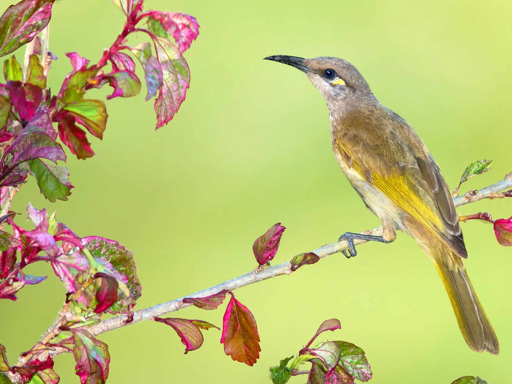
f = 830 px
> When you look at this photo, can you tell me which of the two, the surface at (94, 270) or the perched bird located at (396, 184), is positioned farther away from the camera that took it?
perched bird located at (396, 184)
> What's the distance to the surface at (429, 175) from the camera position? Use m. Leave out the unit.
0.344
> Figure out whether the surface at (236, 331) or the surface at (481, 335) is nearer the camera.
surface at (236, 331)
